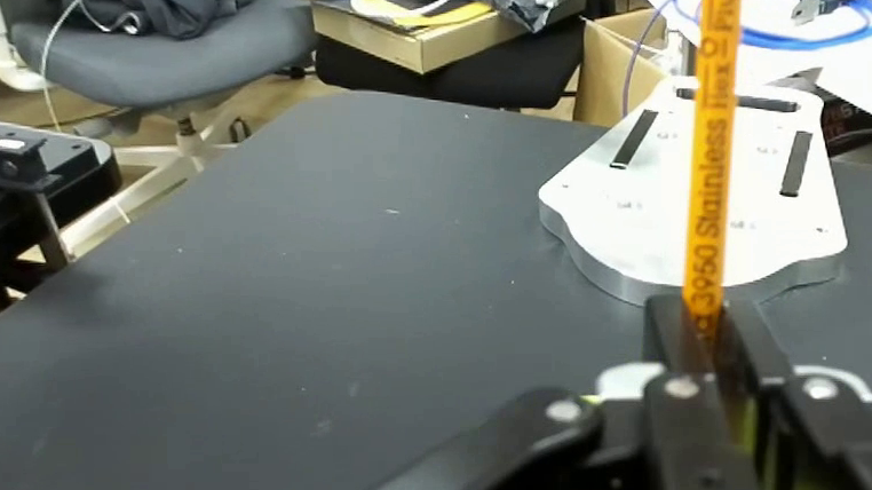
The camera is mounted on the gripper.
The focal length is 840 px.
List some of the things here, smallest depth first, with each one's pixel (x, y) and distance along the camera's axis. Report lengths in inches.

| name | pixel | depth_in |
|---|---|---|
| white metal plate | [625, 230] | 19.8 |
| cardboard box | [609, 42] | 59.5 |

